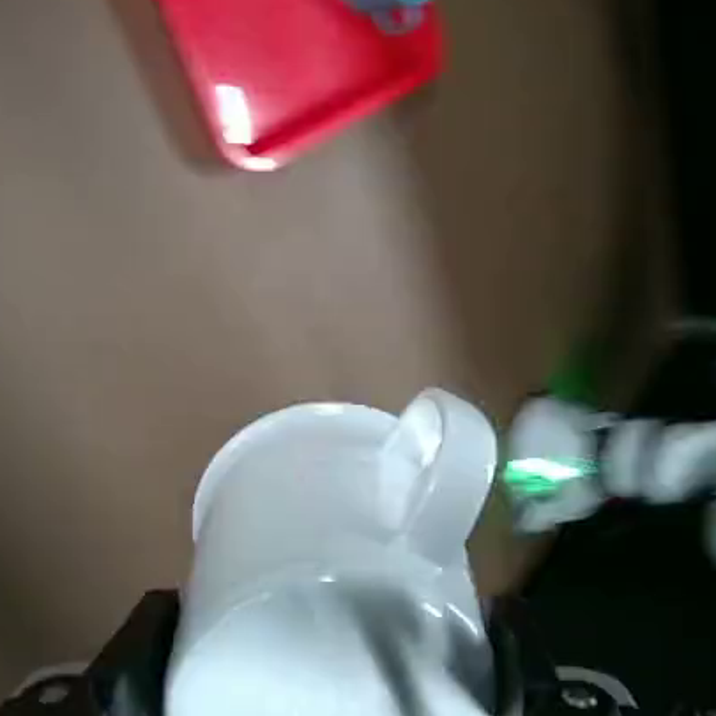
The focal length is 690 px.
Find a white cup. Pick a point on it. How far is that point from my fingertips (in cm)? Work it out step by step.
Where the fingertips would meet: pixel (338, 615), depth ~ 15.6 cm
White cup: pixel (329, 676), depth ~ 13.0 cm
Ahead = object depth - fingertip depth = 13.0 - 15.6 = -2.6 cm
Right of the fingertips ~ 0.0 cm
Down from the fingertips ~ 0.3 cm
Total distance = sqrt(ahead**2 + right**2 + down**2) = sqrt((-2.6)**2 + 0.0**2 + 0.3**2) = 2.6 cm
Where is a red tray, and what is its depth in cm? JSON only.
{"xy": [283, 64], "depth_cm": 62.6}
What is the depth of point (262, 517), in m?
0.145
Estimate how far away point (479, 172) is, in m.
0.882
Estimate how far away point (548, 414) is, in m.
1.030
